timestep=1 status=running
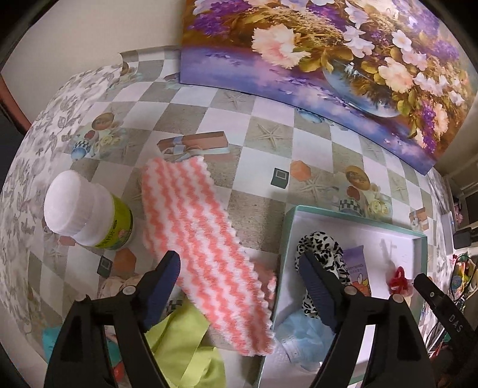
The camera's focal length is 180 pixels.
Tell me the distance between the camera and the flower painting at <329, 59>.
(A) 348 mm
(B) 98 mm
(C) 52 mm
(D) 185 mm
D
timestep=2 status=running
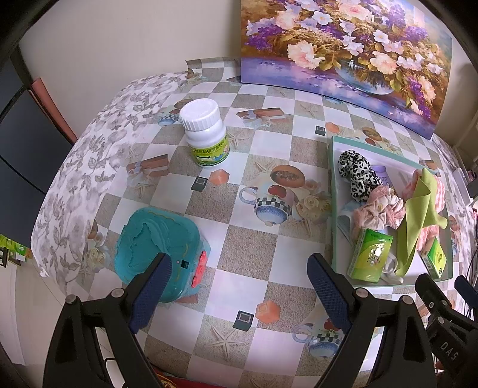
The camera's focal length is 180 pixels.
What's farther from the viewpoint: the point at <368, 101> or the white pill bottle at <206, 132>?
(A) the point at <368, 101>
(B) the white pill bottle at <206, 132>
A
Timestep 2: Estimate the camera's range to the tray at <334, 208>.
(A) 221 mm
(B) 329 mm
A
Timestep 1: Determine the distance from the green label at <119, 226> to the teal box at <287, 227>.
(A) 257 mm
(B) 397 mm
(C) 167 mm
C
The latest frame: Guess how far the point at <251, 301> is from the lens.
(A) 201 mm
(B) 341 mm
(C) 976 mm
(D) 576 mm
A
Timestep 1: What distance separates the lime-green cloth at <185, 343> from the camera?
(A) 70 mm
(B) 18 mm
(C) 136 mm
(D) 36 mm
C
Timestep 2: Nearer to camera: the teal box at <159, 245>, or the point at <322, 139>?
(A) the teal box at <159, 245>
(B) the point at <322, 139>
A
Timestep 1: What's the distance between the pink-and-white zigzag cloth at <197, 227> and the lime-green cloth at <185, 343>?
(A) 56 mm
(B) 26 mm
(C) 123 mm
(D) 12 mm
C
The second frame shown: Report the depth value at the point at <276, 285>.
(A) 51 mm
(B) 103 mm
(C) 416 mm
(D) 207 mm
D
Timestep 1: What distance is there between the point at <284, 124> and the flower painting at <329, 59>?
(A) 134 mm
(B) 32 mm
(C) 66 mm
A
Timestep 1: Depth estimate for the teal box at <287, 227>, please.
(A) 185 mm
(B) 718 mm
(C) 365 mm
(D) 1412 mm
A
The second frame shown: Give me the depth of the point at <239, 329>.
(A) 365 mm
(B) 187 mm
B
